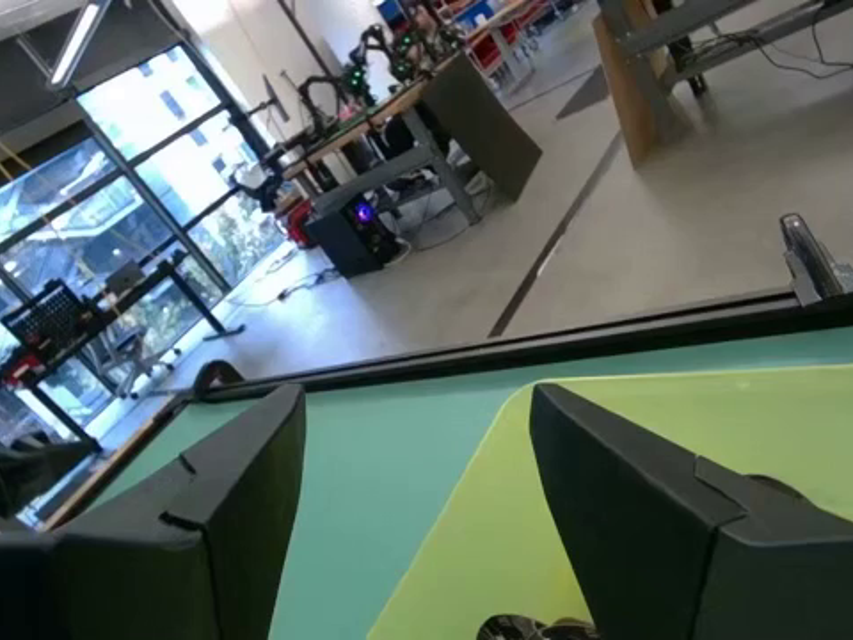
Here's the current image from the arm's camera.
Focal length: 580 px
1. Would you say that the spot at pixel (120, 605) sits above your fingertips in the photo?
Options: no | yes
no
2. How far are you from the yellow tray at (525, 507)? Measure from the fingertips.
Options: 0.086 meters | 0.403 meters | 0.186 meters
0.186 meters
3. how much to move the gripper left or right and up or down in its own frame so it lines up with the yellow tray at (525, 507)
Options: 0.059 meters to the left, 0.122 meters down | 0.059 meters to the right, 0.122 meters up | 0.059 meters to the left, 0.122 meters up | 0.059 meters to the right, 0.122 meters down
0.059 meters to the right, 0.122 meters down
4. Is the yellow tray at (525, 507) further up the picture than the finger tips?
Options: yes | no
no
